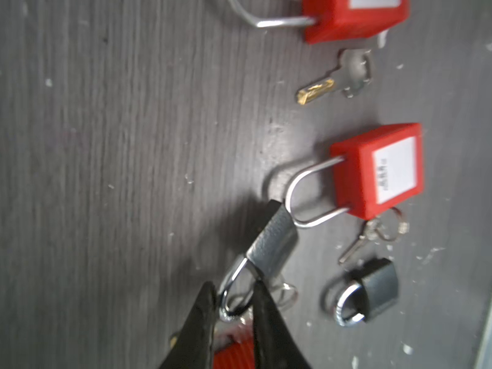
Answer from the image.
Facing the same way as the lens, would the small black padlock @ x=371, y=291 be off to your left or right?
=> right
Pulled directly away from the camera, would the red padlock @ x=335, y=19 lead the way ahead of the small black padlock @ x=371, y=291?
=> no
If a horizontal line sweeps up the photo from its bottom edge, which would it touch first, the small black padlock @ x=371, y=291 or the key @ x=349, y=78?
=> the small black padlock
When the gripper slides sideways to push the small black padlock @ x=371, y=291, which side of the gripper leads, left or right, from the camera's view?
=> right
